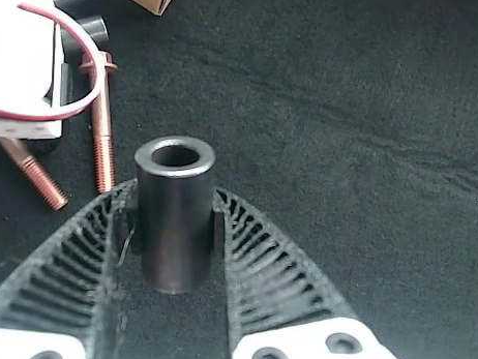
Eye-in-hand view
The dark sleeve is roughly 2 cm across.
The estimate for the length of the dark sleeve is 4 cm.
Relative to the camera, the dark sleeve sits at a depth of 12 cm.
